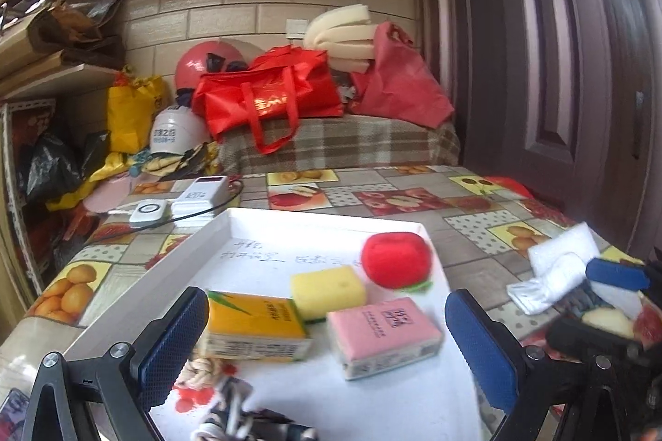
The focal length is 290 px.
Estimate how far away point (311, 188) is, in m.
0.570
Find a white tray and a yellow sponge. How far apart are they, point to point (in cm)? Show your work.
White tray: at (400, 434), depth ≈ 12.9 cm
Yellow sponge: at (321, 292), depth ≈ 22.1 cm
Difference across the image ≈ 8.5 cm
Depth difference = 22.1 - 12.9 = 9.2 cm
Straight-line distance = √(difference across the image² + depth difference²) = √(8.5² + 9.2²) = 12.5 cm
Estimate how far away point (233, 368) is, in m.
0.175
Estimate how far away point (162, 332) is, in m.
0.073
